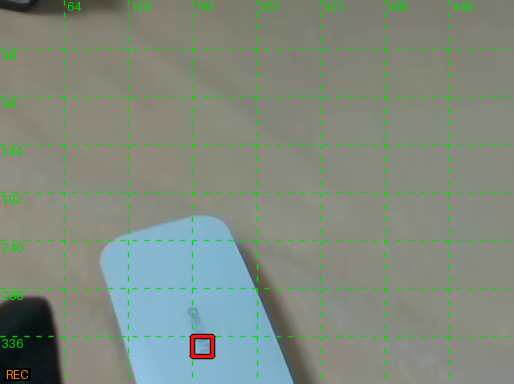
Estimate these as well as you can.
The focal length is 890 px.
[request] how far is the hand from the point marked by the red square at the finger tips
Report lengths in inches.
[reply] 10.7
